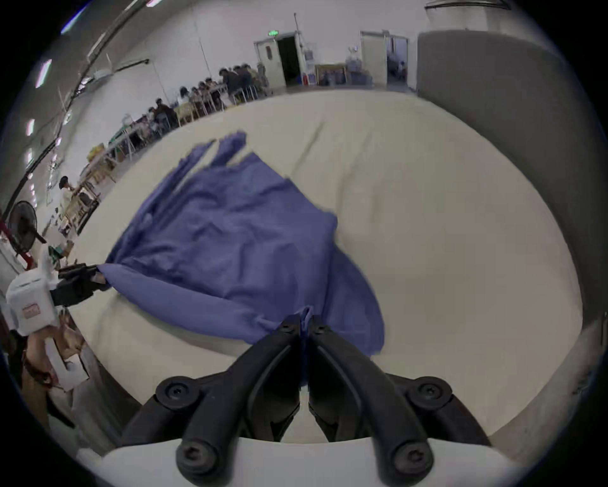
Please report the distance between the lens and the spot at [440, 276]. Answer: 157 mm
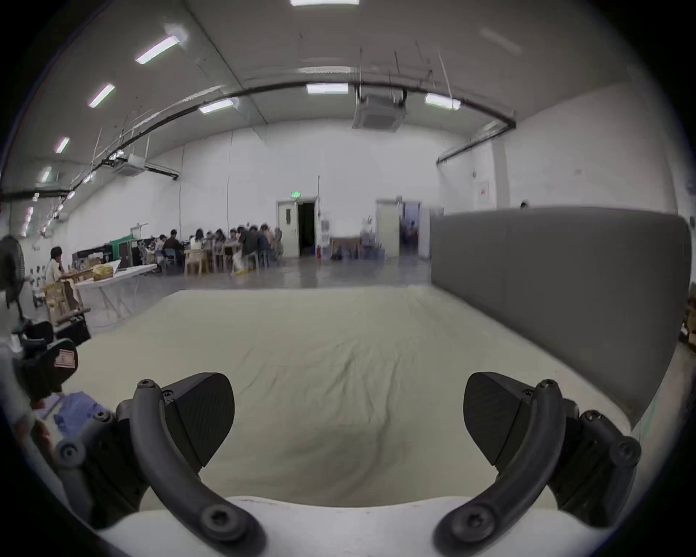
Please report the distance between the lens and the spot at [507, 165]. Answer: 5601 mm
